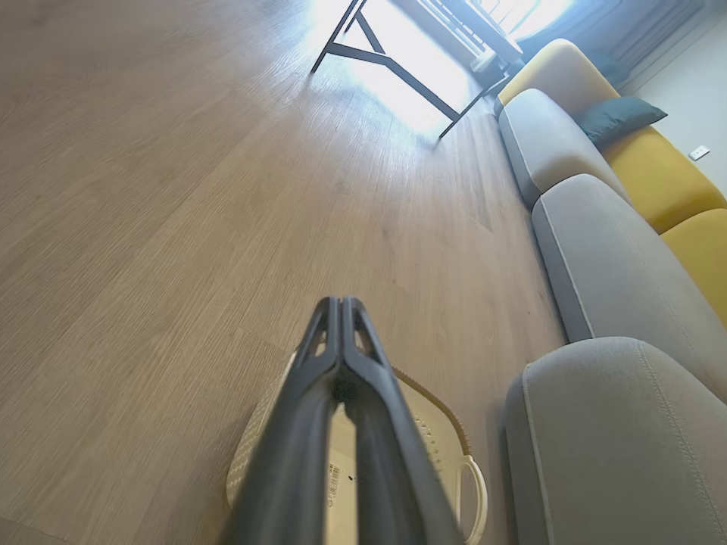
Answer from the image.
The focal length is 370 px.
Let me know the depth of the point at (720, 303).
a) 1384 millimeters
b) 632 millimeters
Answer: a) 1384 millimeters
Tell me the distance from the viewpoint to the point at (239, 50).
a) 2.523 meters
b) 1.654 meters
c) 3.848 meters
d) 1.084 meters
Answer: d) 1.084 meters
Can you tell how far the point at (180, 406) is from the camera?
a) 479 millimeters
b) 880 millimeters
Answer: a) 479 millimeters
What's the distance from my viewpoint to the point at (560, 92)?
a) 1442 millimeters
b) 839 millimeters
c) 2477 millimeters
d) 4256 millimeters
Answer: c) 2477 millimeters
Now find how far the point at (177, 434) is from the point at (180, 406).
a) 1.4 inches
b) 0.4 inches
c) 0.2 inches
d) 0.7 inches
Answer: a) 1.4 inches
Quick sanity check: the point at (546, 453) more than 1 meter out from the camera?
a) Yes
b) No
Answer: b) No
